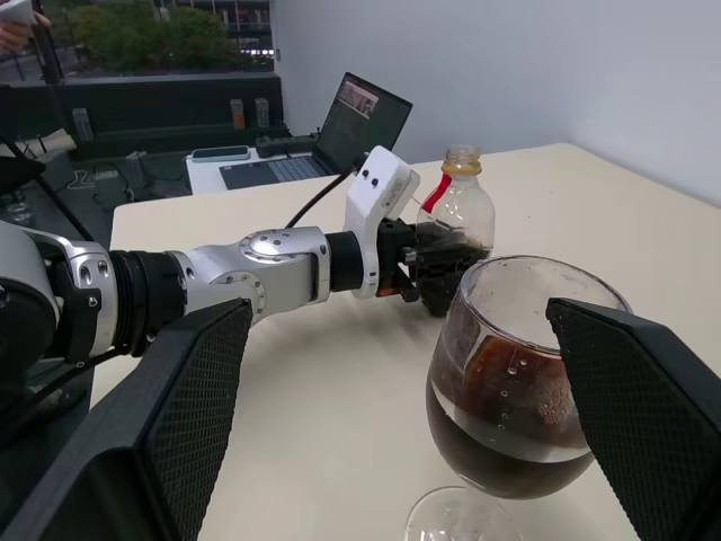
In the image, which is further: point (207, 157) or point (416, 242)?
point (207, 157)

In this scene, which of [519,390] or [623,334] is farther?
[519,390]

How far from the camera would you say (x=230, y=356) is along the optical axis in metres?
0.089

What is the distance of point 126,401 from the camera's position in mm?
62

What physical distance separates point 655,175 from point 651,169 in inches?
0.43

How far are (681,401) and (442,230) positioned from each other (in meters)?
0.320

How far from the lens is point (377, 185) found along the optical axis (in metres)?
0.341

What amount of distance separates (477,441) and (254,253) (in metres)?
0.216

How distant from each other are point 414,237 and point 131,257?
0.213 m

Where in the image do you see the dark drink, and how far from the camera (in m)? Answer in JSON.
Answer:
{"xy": [496, 433], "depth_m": 0.161}

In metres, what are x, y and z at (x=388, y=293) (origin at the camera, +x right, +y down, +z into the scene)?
(0.028, 0.022, 0.384)

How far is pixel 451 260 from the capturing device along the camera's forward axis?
38.6 cm

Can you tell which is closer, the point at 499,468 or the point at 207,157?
the point at 499,468

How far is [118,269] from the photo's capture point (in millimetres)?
262

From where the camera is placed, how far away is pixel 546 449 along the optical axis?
0.156 m

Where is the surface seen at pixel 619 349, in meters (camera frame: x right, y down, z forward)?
(0.047, 0.015, 0.078)

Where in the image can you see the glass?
(507, 373)

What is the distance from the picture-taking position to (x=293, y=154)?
3.812 feet

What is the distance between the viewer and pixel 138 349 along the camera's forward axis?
275mm
